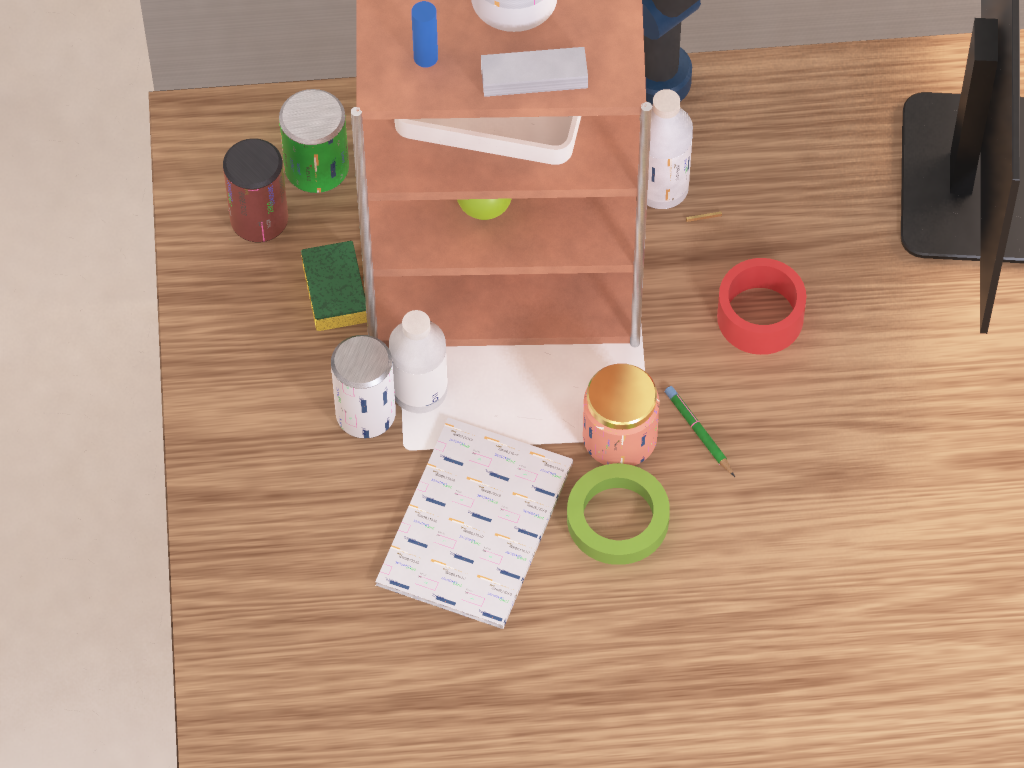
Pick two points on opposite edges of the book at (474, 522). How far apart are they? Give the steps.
Actual span ≈ 14.7 cm
Edges: (413, 496), (536, 548)
Span in pixels = sqrt((536 - 413)^2 + (548 - 496)^2) = 134 px
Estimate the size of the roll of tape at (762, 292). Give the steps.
Actual span ≈ 10.6 cm
Edges: (757, 353), (766, 258)
Span in pixels = sqrt((766 - 757)^2 + (353 - 258)^2) = 95 px
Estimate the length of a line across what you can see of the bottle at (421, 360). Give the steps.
Actual span ≈ 5.8 cm
Edges: (392, 362), (446, 360)
Span in pixels = sqrt((446 - 392)^2 + (362 - 360)^2) = 54 px
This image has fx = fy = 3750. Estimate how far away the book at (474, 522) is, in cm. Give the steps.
Depth = focal length * actual span / span in pixels = 3750 * 14.7 / 134 = 411.4 cm
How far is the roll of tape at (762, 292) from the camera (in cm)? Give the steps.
Depth = focal length * actual span / span in pixels = 3750 * 10.6 / 95 = 418.4 cm
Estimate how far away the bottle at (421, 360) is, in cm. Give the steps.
Depth = focal length * actual span / span in pixels = 3750 * 5.8 / 54 = 402.8 cm
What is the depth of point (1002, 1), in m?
4.015
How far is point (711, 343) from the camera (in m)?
4.170
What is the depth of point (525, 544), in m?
4.039
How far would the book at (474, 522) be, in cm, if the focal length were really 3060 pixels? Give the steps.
Depth = focal length * actual span / span in pixels = 3060 * 14.7 / 134 = 335.7 cm
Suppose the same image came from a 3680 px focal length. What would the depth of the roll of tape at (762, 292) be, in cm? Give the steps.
Depth = focal length * actual span / span in pixels = 3680 * 10.6 / 95 = 410.6 cm
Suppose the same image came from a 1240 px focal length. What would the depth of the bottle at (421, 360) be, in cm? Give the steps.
Depth = focal length * actual span / span in pixels = 1240 * 5.8 / 54 = 133.2 cm
